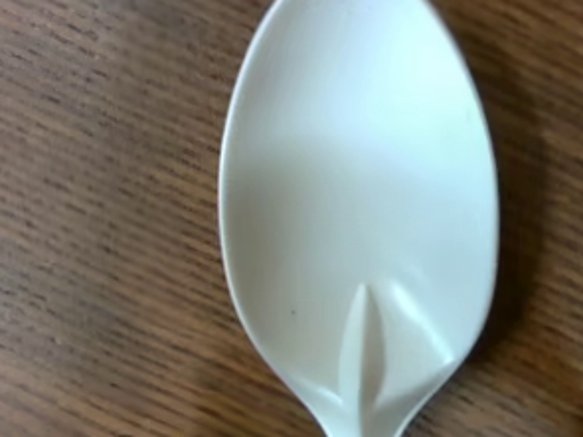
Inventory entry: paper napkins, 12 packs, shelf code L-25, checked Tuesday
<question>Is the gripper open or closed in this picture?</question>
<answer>Can't tell, no gripper visible</answer>
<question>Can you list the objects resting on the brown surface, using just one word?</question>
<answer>Spoon</answer>
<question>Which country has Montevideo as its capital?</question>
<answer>Uruguay</answer>
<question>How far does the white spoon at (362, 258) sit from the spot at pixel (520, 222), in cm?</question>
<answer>It comes to 2.5 cm.</answer>
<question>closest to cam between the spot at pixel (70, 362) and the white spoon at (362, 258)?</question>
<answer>It looks like the white spoon at (362, 258) is nearer.</answer>
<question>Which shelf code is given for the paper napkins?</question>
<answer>L-25</answer>
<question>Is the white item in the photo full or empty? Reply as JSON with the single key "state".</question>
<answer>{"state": "empty"}</answer>
